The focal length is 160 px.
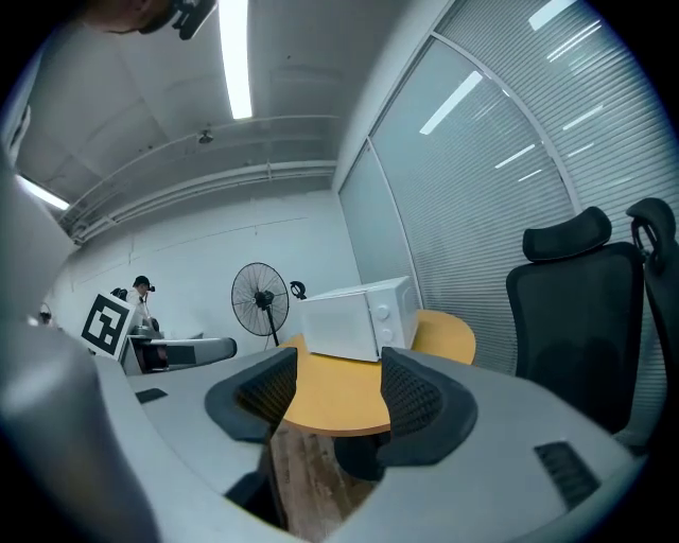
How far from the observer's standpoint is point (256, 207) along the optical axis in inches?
92.02

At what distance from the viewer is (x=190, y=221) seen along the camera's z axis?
2.030 meters

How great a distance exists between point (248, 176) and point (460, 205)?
96.99 inches

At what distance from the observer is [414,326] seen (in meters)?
0.593

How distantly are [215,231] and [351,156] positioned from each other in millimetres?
2245

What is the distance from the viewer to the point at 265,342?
2046 millimetres

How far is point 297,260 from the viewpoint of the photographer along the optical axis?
2330mm

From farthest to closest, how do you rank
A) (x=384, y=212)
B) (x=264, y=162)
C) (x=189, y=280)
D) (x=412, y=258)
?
(x=264, y=162)
(x=189, y=280)
(x=384, y=212)
(x=412, y=258)

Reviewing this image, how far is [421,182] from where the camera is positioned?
3.225 feet

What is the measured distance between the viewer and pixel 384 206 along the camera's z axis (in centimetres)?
143.8

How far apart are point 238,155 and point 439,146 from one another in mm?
2851

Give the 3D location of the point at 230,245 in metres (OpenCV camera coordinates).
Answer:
(-1.586, -0.327, 2.150)

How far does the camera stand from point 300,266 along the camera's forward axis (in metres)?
2.321

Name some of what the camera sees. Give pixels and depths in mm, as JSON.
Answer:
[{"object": "microwave", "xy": [357, 319], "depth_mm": 520}]

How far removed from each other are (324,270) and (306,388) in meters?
1.963

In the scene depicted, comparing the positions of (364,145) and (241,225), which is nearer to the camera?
(364,145)

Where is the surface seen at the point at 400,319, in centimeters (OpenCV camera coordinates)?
(19.2, 15.7, 45.0)

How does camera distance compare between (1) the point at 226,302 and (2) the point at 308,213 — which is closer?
(1) the point at 226,302
